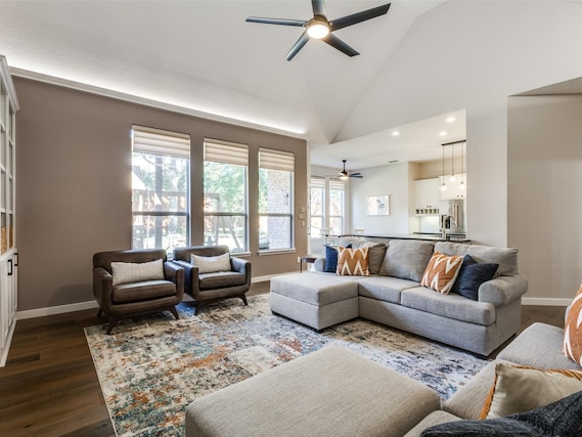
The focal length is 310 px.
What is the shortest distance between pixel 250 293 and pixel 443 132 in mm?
4539

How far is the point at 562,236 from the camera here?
4168 mm

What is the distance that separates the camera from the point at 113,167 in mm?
4361

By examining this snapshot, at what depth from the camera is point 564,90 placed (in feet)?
12.8

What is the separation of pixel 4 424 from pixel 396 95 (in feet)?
19.4

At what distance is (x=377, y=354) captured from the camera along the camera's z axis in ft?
8.80

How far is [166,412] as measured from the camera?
197 centimetres

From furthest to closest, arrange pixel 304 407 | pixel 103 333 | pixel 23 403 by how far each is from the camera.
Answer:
pixel 103 333 → pixel 23 403 → pixel 304 407

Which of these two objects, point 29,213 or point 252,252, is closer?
point 29,213

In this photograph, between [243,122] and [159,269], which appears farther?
[243,122]

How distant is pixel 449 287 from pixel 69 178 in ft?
15.3

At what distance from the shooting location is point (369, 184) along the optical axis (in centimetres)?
931

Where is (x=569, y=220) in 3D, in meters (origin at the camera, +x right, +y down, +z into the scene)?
(3.84, 0.03, 4.14)

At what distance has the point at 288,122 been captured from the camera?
5990 mm

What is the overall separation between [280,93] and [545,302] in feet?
16.8

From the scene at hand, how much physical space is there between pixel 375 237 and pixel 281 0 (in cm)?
348

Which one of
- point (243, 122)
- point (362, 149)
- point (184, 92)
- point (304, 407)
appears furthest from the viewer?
point (362, 149)

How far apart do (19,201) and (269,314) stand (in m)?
3.23

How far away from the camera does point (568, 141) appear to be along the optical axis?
4.11 m

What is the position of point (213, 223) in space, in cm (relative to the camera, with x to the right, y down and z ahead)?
(-132, 9, 536)

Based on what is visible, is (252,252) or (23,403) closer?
(23,403)

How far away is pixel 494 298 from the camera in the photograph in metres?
2.62

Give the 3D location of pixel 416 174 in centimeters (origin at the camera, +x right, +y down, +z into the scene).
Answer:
(354, -123, 857)
